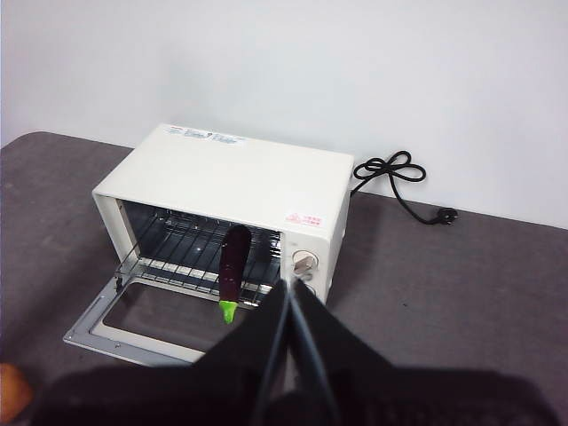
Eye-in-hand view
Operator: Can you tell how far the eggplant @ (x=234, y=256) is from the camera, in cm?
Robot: 61.4 centimeters.
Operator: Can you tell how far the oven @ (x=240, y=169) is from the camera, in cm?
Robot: 64.1 centimeters.
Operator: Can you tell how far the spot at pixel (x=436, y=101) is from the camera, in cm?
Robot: 75.6 centimeters.
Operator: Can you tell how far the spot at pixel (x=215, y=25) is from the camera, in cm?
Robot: 77.9 centimeters.
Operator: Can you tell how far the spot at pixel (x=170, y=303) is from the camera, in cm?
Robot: 68.5 centimeters.
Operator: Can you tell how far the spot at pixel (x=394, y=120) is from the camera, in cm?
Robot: 80.2 centimeters.
